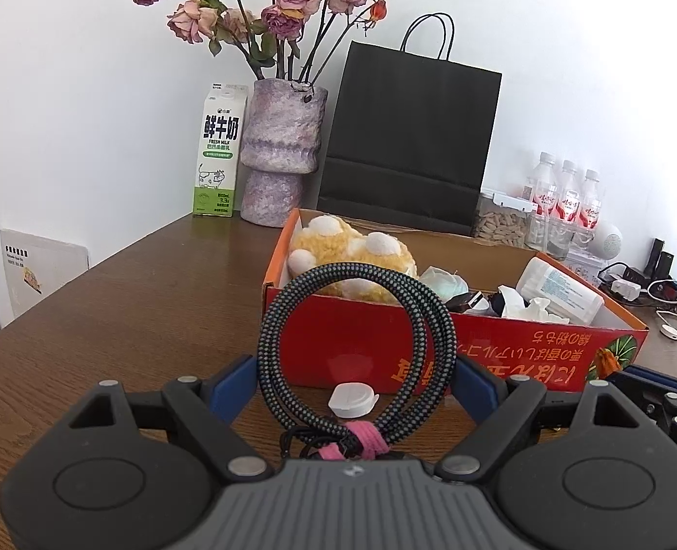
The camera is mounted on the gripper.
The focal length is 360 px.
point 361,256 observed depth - 25.1 centimetres
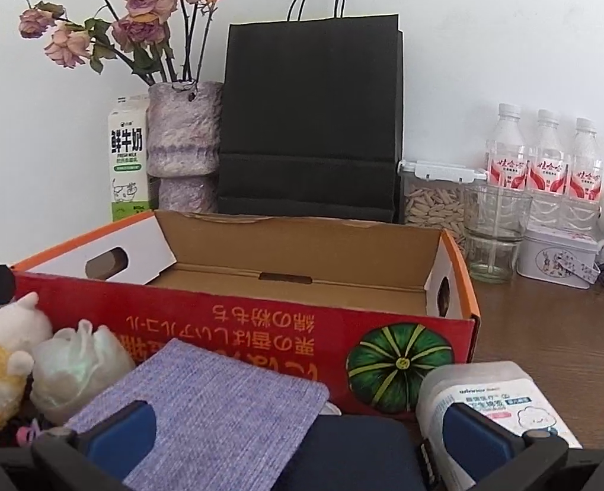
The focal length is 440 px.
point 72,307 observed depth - 27.2 centimetres
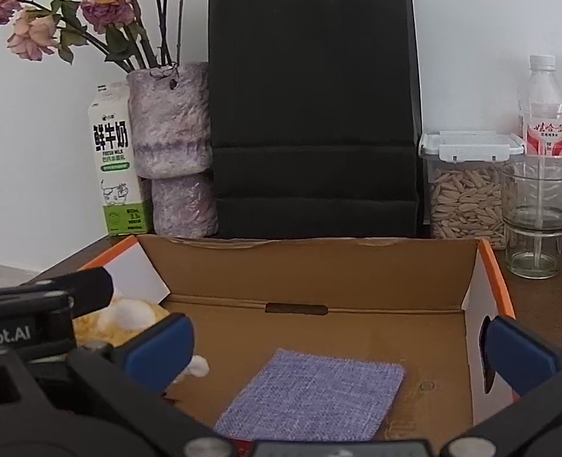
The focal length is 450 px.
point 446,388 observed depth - 28.0 centimetres
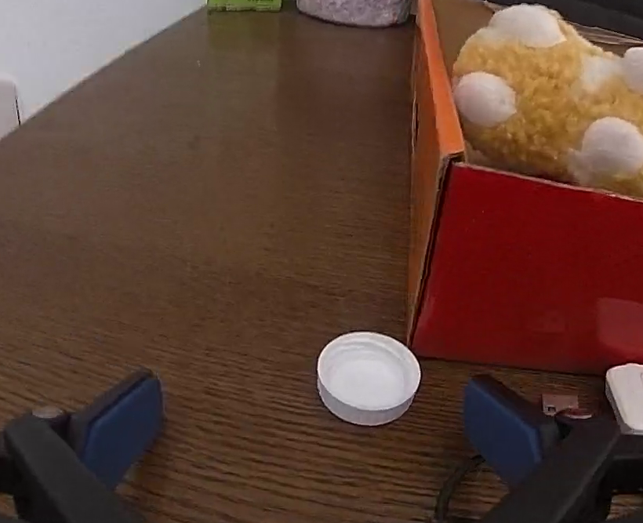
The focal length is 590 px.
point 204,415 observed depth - 16.2 centimetres
